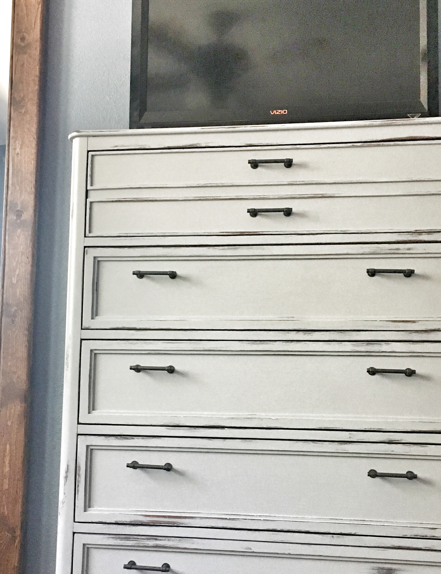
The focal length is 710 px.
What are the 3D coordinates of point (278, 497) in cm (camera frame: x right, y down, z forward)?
(13, 47, 158)

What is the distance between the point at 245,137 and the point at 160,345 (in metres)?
0.53

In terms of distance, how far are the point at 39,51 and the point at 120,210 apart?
808 mm

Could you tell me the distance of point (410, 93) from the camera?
1.87m

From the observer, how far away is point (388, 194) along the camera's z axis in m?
1.65

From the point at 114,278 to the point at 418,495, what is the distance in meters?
0.84

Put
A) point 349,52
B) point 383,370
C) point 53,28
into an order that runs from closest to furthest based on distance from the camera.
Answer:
point 383,370 < point 349,52 < point 53,28

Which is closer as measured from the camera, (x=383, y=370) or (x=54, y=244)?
(x=383, y=370)

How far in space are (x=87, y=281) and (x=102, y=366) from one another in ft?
0.67

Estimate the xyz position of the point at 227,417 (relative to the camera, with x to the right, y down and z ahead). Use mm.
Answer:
(16, 297, 1617)

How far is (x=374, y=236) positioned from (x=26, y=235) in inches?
42.7

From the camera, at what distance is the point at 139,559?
62.9 inches

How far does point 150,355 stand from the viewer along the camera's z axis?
1.66m

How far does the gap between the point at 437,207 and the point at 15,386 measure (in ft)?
4.25

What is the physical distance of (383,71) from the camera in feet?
6.20

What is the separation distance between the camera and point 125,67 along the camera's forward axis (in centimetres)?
224

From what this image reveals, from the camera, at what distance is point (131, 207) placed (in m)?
1.72

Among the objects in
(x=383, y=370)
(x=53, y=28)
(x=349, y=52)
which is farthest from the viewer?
(x=53, y=28)

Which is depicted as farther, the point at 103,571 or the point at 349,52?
the point at 349,52

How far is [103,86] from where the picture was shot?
224cm

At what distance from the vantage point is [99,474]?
1.64 metres

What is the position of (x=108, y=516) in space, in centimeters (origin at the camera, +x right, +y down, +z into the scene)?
(-26, 53, 161)
